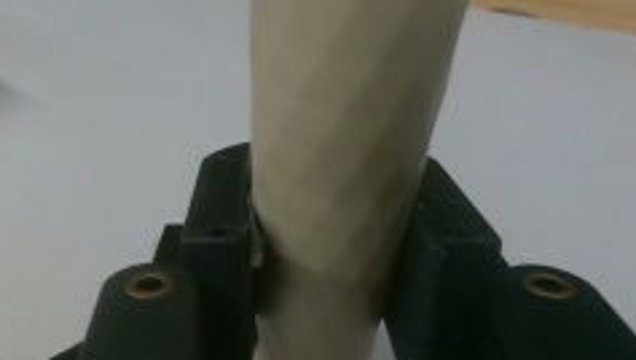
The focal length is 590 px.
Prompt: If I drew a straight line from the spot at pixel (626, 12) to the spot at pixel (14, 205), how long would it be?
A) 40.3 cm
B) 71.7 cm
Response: A

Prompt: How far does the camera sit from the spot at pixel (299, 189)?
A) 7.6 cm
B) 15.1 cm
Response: A

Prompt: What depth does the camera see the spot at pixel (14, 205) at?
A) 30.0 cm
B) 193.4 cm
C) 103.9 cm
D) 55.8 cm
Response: A

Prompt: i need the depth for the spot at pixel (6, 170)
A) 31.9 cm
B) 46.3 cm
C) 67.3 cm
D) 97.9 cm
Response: A

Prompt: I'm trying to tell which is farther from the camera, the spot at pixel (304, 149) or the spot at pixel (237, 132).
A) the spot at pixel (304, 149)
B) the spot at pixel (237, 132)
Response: B

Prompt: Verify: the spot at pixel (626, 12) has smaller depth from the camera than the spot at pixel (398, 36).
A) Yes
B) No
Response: B

